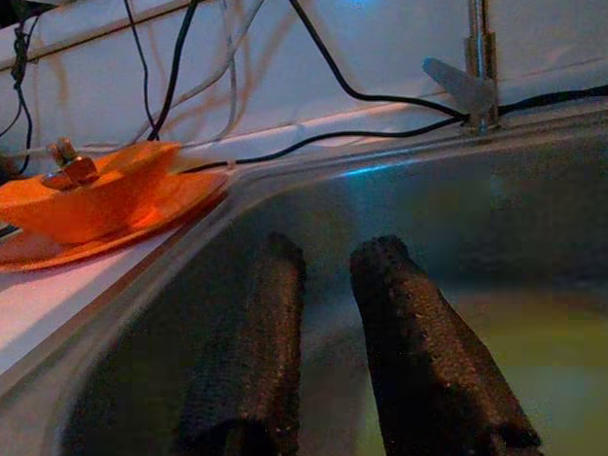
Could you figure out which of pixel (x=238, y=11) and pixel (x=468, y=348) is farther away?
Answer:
pixel (x=238, y=11)
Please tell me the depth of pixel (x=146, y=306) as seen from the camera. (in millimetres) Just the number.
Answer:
237
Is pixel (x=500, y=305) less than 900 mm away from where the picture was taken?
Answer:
yes
